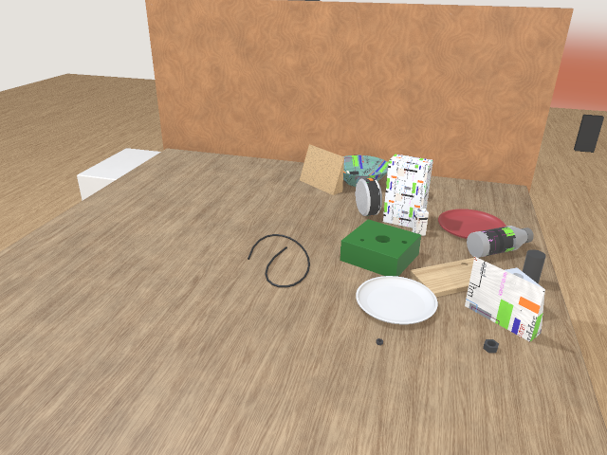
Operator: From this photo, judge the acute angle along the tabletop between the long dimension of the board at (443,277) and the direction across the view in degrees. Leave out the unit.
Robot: 20
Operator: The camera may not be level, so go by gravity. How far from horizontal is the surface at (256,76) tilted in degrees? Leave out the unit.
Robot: 90
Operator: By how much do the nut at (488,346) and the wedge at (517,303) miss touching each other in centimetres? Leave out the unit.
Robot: 5
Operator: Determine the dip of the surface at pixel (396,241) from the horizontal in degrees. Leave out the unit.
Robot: 0
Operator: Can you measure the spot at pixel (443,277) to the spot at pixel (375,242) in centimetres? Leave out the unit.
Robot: 14
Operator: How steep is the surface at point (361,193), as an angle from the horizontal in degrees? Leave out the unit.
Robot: 89
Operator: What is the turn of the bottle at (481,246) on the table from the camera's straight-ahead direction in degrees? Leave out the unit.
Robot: 70
